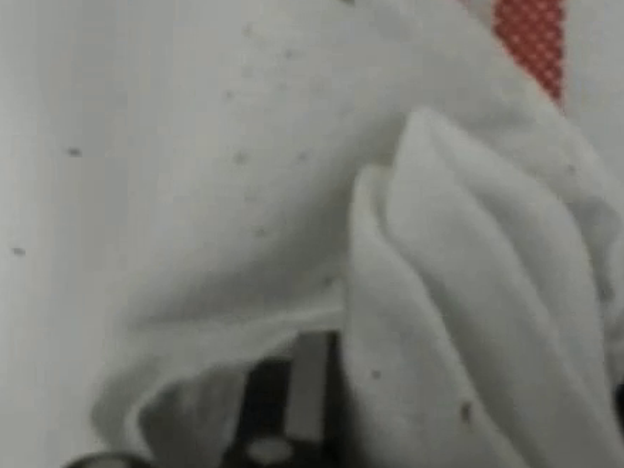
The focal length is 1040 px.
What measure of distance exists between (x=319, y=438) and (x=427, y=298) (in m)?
0.024

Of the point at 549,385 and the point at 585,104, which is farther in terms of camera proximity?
the point at 585,104

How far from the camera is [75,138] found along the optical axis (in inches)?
6.12

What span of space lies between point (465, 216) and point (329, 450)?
3.6cm

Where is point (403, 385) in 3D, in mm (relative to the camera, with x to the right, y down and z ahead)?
(12, 20, 138)

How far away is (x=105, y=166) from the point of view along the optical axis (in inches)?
6.18

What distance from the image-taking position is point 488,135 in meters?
0.150

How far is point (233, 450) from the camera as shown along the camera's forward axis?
0.126 m

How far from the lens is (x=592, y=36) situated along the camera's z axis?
0.513 ft

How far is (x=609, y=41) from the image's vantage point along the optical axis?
0.158 m

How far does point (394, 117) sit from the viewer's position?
0.149m

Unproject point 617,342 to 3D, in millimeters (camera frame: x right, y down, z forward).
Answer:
(46, 16, 158)

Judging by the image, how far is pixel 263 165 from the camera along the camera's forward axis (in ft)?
0.495

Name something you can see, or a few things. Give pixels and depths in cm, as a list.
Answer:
- tea towel [264,196]: 15.1 cm
